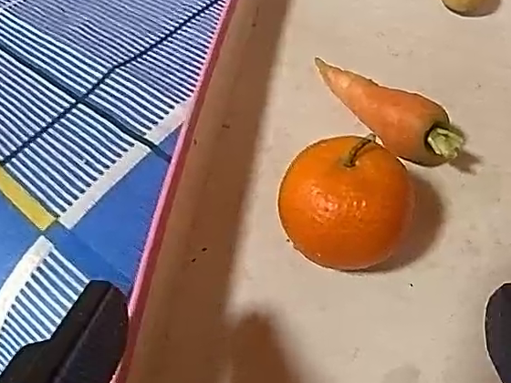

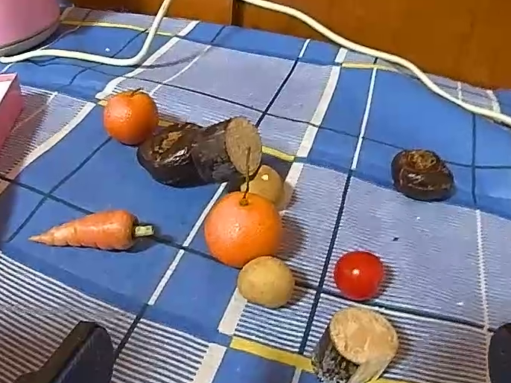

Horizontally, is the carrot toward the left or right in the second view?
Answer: Left.
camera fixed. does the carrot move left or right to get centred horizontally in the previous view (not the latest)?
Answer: Left.
